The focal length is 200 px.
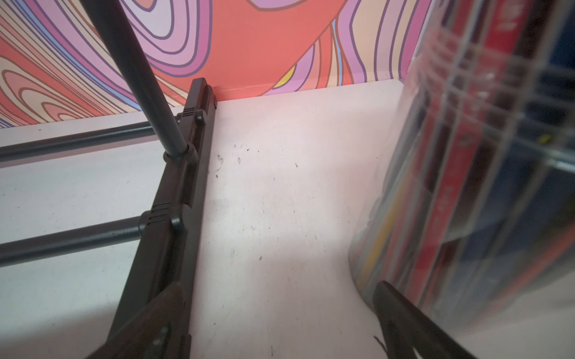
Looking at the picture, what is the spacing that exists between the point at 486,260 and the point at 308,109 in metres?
0.281

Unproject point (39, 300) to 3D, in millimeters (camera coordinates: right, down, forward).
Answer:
(-197, 94, 167)

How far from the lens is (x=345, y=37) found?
343 millimetres

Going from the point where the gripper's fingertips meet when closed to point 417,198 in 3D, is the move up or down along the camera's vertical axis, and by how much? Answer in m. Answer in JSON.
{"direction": "up", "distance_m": 0.043}

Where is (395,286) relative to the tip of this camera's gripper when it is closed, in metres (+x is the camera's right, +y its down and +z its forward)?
(0.065, 0.005, 0.017)

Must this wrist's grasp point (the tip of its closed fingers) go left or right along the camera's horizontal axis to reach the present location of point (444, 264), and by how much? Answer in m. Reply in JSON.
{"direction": "right", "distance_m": 0.068}

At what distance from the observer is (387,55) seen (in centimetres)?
36.1

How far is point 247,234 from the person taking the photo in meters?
0.187

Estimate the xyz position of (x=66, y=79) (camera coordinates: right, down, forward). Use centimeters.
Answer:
(-39.1, -17.3, 37.2)

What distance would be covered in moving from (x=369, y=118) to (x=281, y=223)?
19.7 centimetres

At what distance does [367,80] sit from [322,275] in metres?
0.366

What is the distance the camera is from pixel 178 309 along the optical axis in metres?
0.088

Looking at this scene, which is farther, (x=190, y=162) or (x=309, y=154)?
(x=309, y=154)

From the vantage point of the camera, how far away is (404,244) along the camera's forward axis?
9.5 centimetres

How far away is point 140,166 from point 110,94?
23.7 centimetres

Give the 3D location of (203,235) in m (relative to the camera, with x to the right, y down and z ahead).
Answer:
(-0.070, 0.050, 0.190)

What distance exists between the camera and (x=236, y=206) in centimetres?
20.8

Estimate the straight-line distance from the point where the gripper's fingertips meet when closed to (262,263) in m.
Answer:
0.076

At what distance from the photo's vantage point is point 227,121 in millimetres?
318

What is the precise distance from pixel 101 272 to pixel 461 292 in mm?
253

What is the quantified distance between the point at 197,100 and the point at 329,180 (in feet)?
0.701

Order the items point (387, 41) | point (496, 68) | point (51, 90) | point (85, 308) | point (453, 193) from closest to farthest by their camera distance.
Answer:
point (496, 68)
point (453, 193)
point (85, 308)
point (387, 41)
point (51, 90)

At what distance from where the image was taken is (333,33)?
33.8 cm

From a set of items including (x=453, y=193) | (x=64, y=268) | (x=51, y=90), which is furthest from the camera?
(x=51, y=90)

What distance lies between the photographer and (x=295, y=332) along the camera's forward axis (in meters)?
0.137

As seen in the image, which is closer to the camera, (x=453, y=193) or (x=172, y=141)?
(x=453, y=193)

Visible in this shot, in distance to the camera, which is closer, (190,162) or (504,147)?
(504,147)
